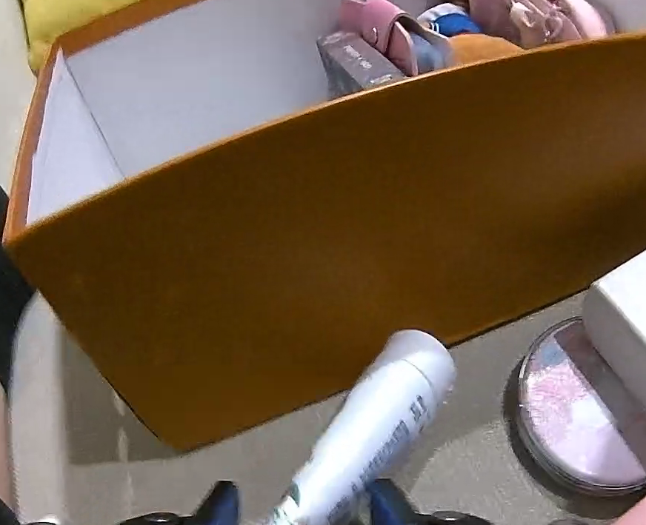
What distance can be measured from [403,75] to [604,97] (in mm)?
120

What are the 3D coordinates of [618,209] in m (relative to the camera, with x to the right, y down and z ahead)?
(0.117, -0.025, 0.198)

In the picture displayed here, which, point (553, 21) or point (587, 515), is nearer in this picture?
point (587, 515)

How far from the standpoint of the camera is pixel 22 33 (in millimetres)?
693

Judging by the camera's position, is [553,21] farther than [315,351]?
Yes

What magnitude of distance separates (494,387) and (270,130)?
0.428 feet

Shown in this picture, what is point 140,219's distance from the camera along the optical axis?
134mm

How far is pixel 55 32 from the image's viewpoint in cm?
67.1

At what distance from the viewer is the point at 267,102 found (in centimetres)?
34.8

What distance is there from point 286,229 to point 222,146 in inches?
1.28

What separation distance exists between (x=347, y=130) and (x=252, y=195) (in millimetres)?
29

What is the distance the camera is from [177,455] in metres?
0.206

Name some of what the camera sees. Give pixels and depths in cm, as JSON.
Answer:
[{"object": "orange box", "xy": [378, 223], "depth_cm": 16.3}, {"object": "white tube", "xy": [364, 452], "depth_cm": 14.7}]

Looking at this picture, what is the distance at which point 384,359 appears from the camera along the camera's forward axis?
0.170m

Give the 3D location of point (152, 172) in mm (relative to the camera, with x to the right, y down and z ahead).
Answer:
(-40, -22, 128)

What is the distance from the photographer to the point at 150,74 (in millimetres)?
305

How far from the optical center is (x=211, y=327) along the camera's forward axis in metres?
0.166

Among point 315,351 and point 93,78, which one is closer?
point 315,351
